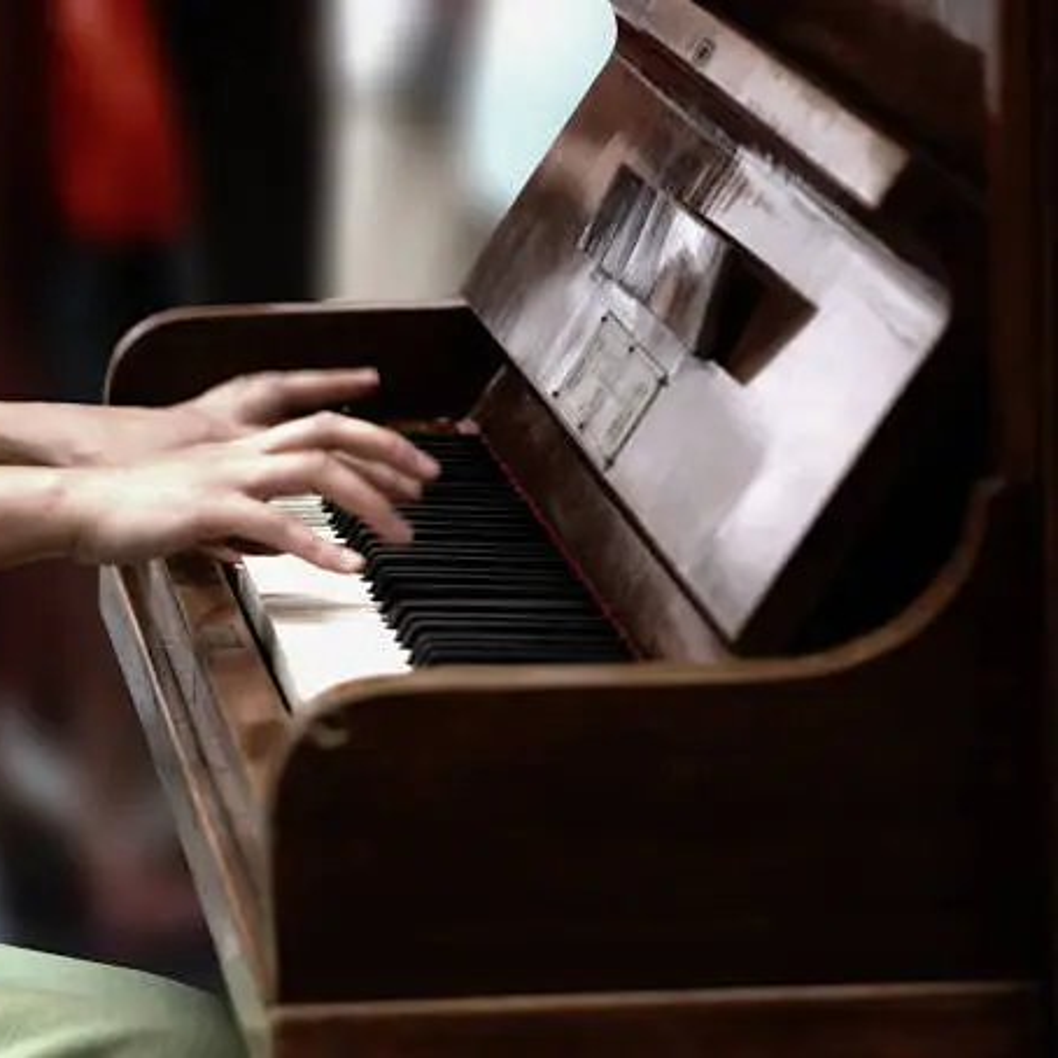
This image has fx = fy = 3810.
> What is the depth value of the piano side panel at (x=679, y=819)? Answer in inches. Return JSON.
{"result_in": 64.0}
